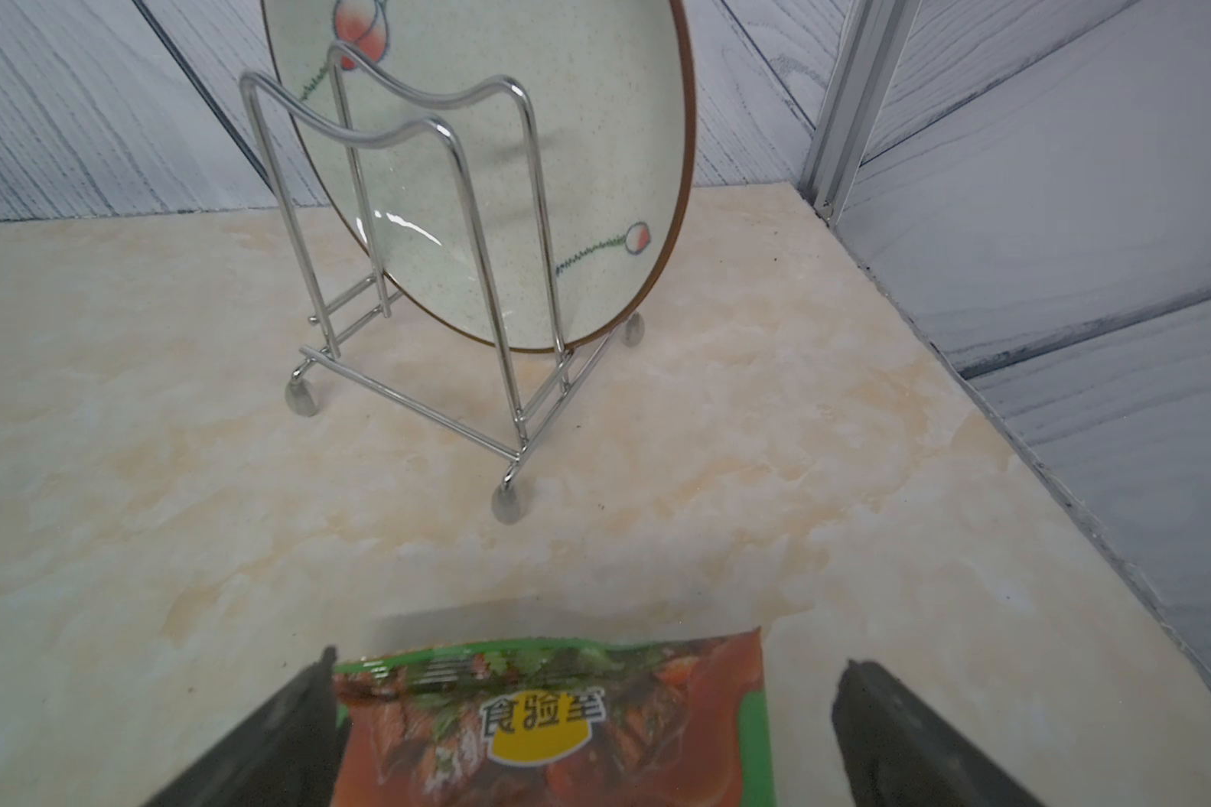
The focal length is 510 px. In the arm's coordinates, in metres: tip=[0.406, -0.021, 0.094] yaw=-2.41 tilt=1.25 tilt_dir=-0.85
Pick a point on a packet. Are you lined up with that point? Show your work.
Packet: pixel (553, 732)
Where the gripper would land, going straight down: (592, 733)
Offset right in the image ≈ -0.009 m
Offset up in the image ≈ 0.000 m
Image right, in the arm's axes = (cos(yaw), sin(yaw)) = (cos(-2.41), sin(-2.41)) = (-0.744, -0.668)
Image up, in the arm's axes = (-sin(yaw), cos(yaw)) = (0.668, -0.744)
Move = offset right × image right + offset up × image up = -0.009 × (-0.744, -0.668) + 0.000 × (0.668, -0.744) = (0.007, 0.006) m
Target = tip + move = (0.406, -0.021) + (0.007, 0.006) = (0.413, -0.015) m
Length of the move = √(0.007² + 0.006²) = 0.009 m
Lined up (within 0.02 m)? 0.009 < 0.02, so yes
